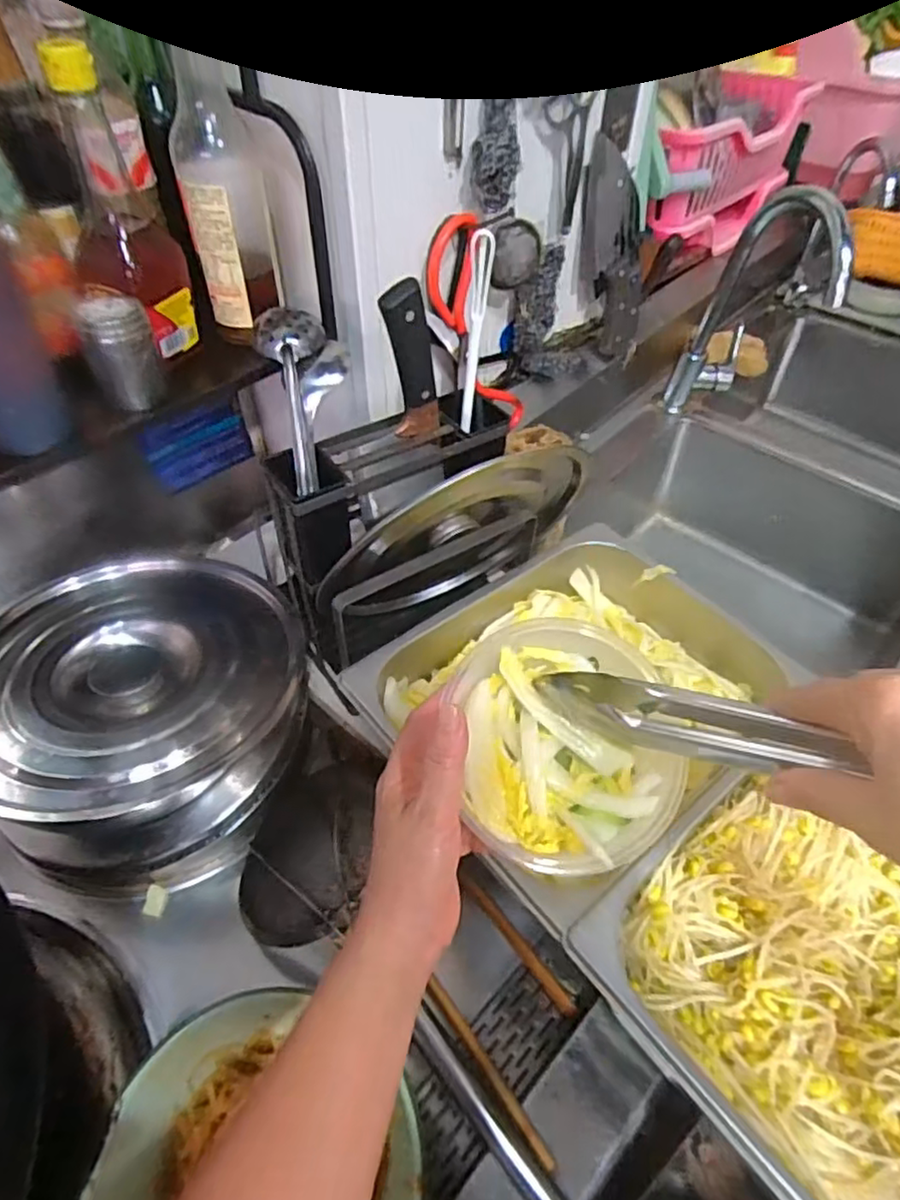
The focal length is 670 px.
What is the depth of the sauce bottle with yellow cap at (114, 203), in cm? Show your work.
Opposite edges: (37, 44), (178, 356)
True span ≈ 25.4 cm
Apparent span = √((178 - 37)² + (356 - 44)²) = 342 px
Depth = focal length × true span / apparent span = 670 × 25.4 / 342 = 49.8 cm
